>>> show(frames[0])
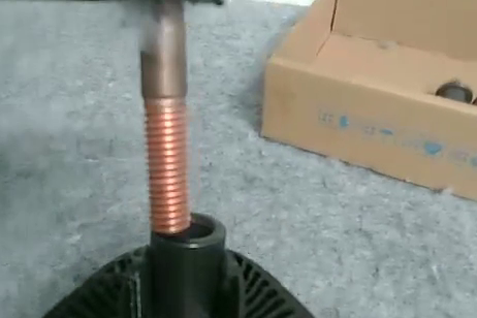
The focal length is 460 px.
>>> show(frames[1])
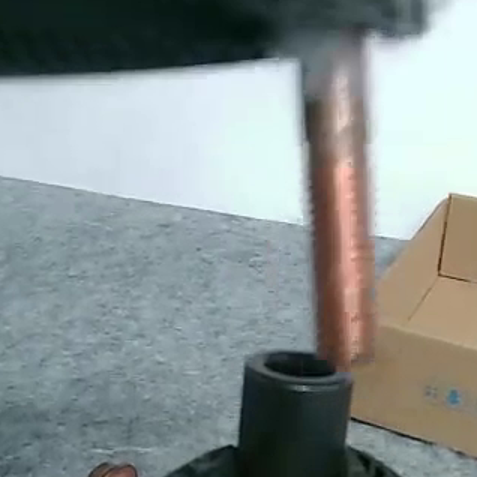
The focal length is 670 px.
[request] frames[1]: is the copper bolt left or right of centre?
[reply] Right.
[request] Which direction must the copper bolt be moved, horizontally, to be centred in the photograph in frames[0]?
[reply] Right.
